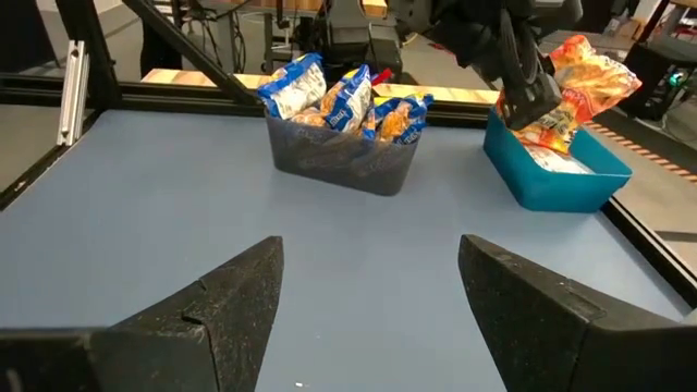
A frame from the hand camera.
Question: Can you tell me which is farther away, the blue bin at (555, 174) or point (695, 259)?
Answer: point (695, 259)

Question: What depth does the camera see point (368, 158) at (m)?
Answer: 0.431 m

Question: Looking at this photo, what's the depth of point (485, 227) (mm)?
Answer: 426 mm

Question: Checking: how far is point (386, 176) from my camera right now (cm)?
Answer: 44.1 cm

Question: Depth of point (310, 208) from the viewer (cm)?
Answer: 42.5 cm

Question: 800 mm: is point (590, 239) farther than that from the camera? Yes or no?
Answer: no

